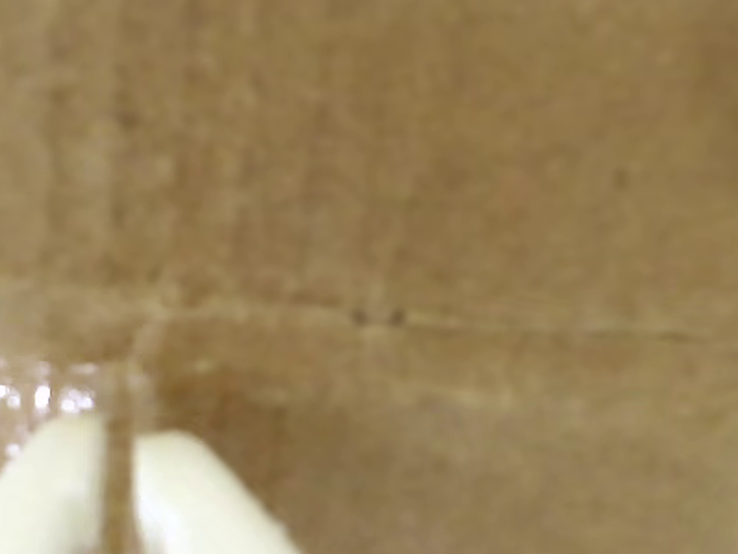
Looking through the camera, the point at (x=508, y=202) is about 9.1 centimetres away.
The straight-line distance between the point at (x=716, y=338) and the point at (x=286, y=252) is 2.7 centimetres.
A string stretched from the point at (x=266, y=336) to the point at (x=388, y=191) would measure 1.2 centimetres.
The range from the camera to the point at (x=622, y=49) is 8.8 centimetres.
